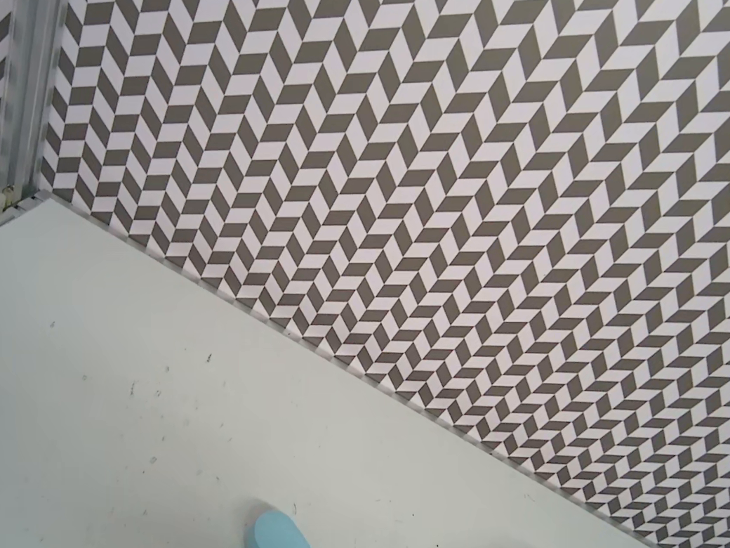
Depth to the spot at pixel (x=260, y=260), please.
approximately 58.3 centimetres

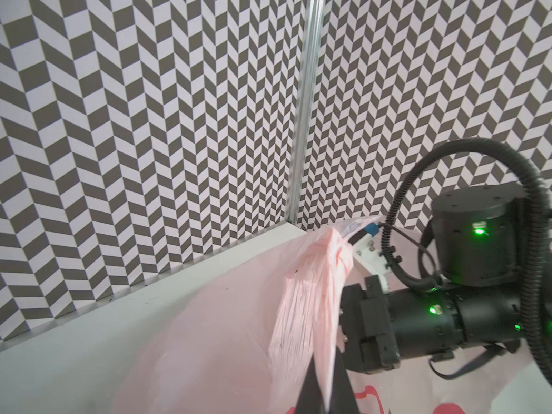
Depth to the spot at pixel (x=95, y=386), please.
approximately 31.9 centimetres

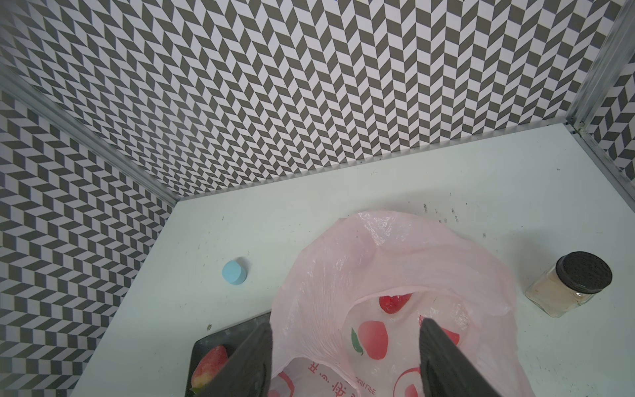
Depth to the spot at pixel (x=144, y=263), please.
approximately 65.7 centimetres

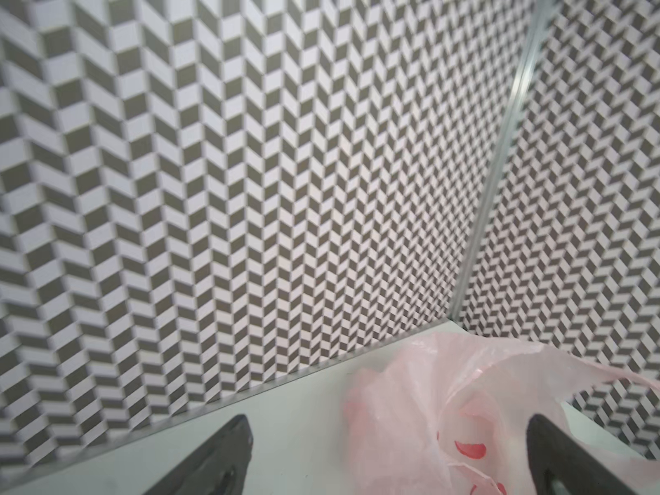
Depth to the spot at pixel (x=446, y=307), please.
approximately 82.1 centimetres

